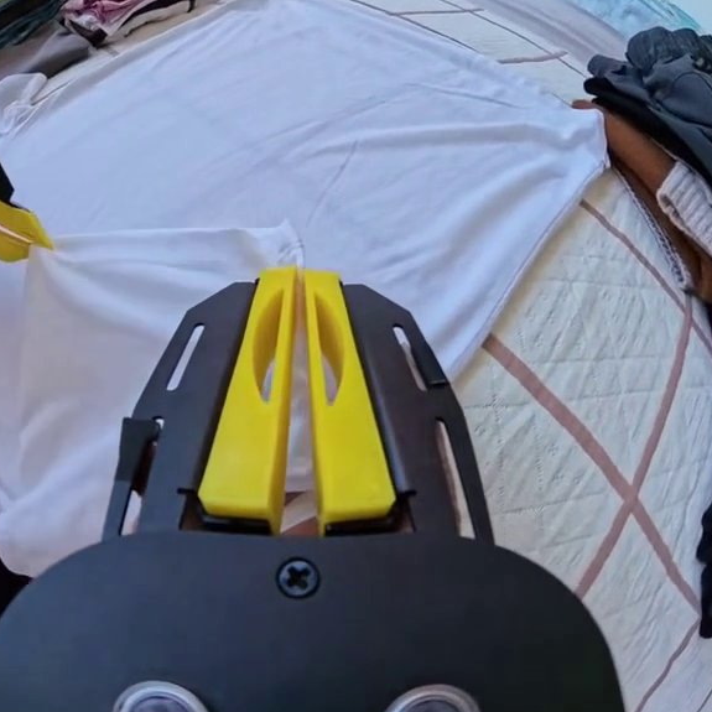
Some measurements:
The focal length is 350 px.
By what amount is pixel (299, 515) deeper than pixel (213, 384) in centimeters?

about 9.4 cm

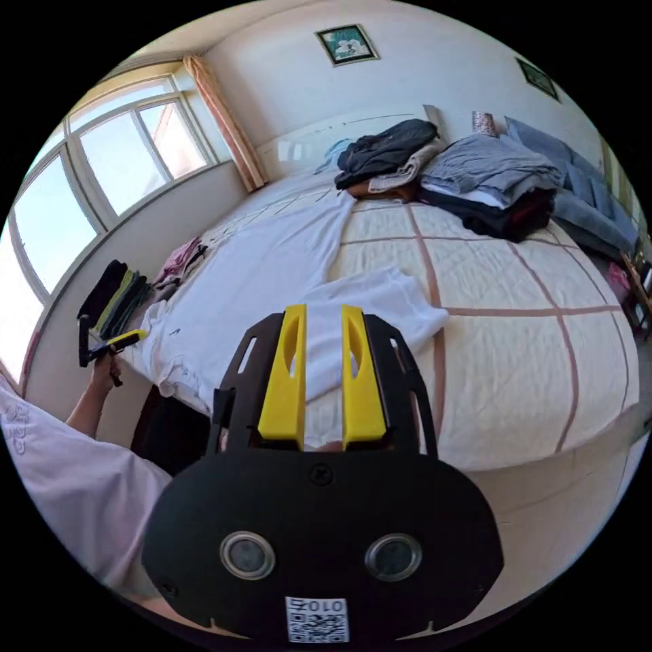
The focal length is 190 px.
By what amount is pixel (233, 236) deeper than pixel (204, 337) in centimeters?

about 37.9 cm

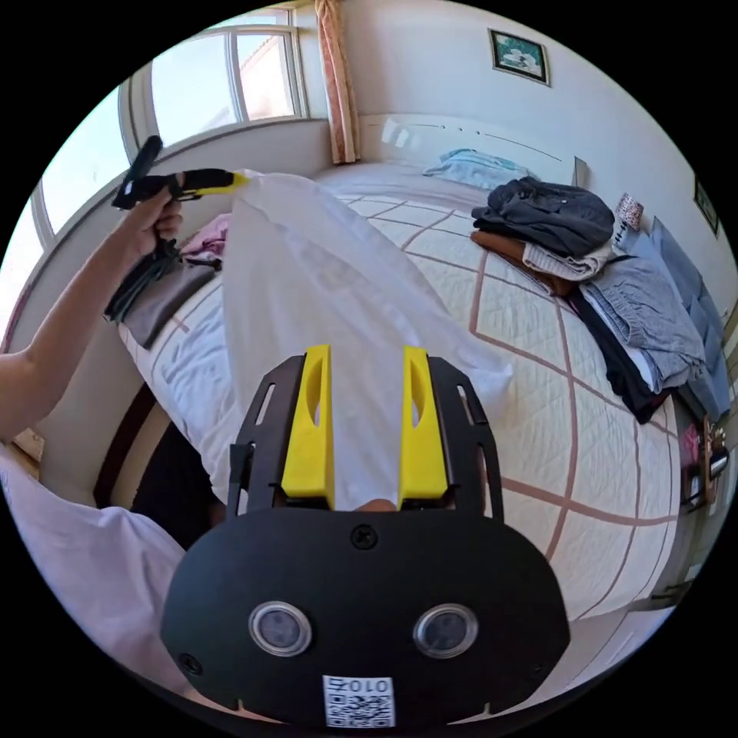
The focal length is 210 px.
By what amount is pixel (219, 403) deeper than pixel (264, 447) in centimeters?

about 18.5 cm

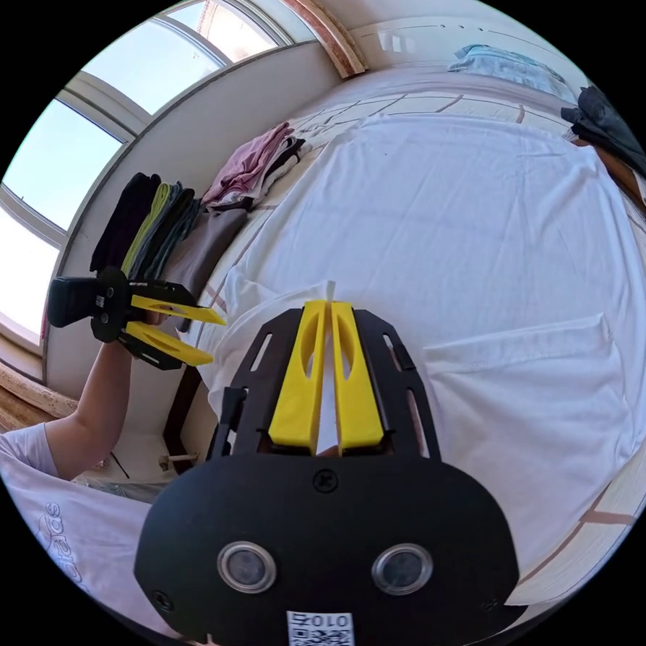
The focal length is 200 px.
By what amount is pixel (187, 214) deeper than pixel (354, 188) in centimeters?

about 26.7 cm

